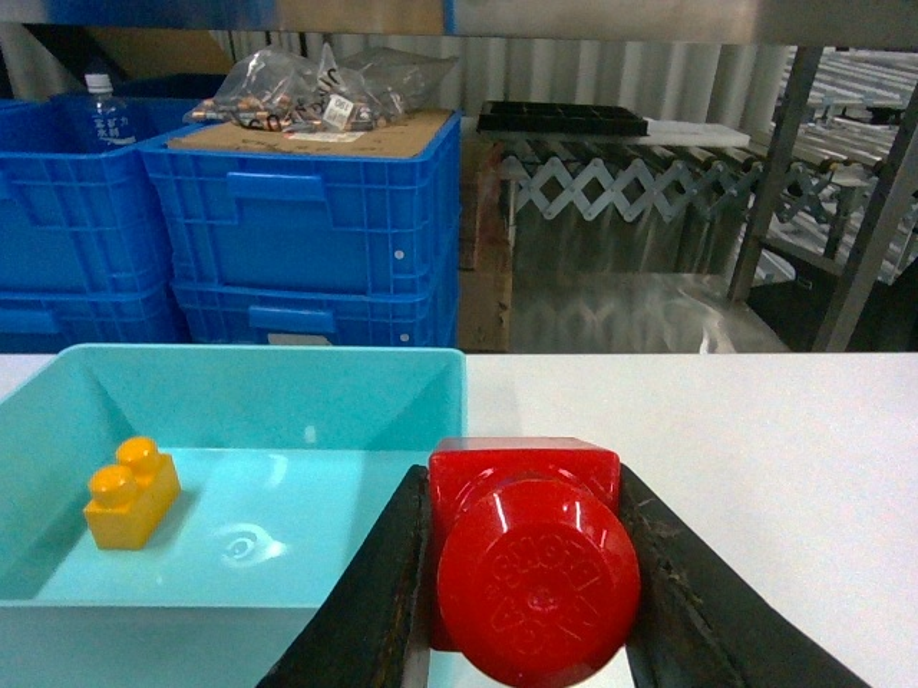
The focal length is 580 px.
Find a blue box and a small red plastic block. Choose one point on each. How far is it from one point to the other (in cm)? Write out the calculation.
Blue box: at (291, 440), depth ≈ 49.6 cm
Small red plastic block: at (537, 562), depth ≈ 7.2 cm
Offset across the image ≈ 16.6 cm
Depth offset = 49.6 − 7.2 = 42.4 cm
Straight-line distance = √(offset across the image² + depth offset²) = √(16.6² + 42.4²) = 45.5 cm
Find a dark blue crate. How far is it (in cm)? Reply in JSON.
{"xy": [260, 221], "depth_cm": 64.5}
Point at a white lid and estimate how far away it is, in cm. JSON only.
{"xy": [101, 82], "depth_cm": 86.2}
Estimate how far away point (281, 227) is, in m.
0.646
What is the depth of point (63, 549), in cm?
40.0
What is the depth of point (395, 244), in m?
0.649
